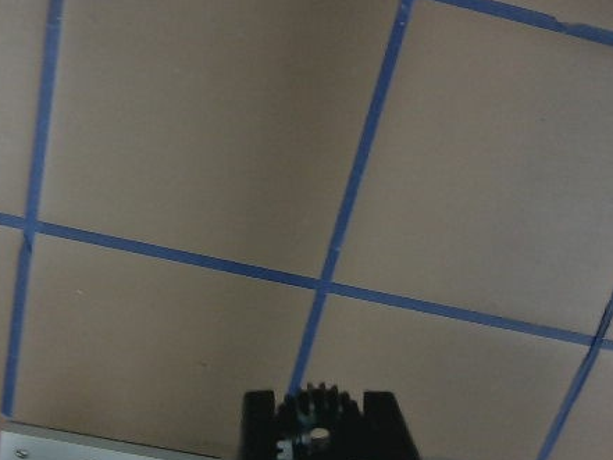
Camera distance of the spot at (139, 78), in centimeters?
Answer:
46 cm
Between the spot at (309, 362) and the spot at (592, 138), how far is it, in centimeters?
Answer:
29 cm
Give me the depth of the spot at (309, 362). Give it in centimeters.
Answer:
56 cm
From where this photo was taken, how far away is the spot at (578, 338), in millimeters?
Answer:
565 mm
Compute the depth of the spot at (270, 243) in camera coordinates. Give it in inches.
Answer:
20 in
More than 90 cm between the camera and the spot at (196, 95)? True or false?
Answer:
false
